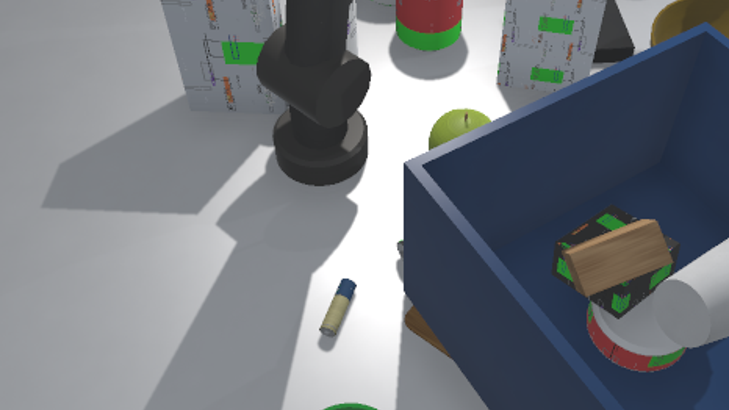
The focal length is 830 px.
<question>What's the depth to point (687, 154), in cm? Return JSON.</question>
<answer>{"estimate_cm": 75.6}</answer>
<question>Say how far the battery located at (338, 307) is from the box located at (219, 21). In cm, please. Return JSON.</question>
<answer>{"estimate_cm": 28.5}</answer>
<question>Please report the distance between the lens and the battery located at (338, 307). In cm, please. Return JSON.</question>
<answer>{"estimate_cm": 70.3}</answer>
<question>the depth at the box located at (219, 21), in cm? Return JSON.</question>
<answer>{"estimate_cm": 77.1}</answer>
